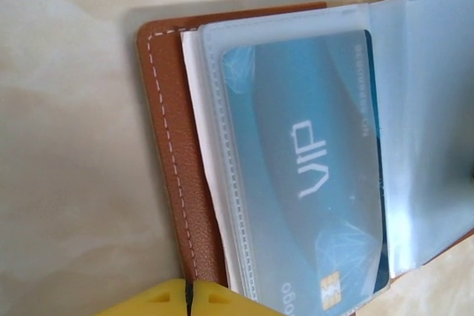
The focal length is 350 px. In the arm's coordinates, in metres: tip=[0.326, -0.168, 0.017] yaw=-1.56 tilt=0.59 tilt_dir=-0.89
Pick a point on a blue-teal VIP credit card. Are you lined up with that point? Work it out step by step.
Blue-teal VIP credit card: at (301, 94)
Going straight down, the gripper lands at: (183, 293)
Offset right in the picture ≈ 0.028 m
Offset up in the picture ≈ 0.056 m
Picture right, in the arm's axes = (cos(yaw), sin(yaw)) = (cos(-1.56), sin(-1.56)) = (0.011, -1.000)
Picture up, in the arm's axes = (-sin(yaw), cos(yaw)) = (1.000, 0.011)
Move = offset right × picture right + offset up × picture up = 0.028 × (0.011, -1.000) + 0.056 × (1.000, 0.011) = (0.056, -0.027) m
Goal = tip + move = (0.326, -0.168) + (0.056, -0.027) = (0.382, -0.195) m
Length of the move = √(0.056² + (-0.027)²) = 0.062 m
Lined up (within 0.02 m)? 0.062 ≥ 0.02, so no
